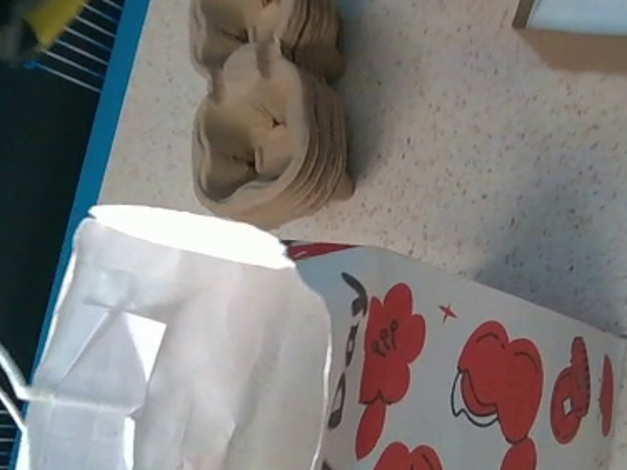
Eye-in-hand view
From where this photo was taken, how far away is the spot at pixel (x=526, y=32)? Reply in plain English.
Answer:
That's 0.383m.
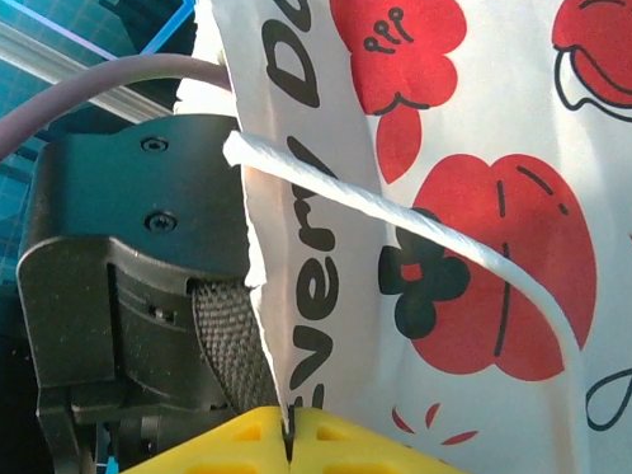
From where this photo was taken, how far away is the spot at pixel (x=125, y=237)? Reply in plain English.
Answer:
That's 0.094m.
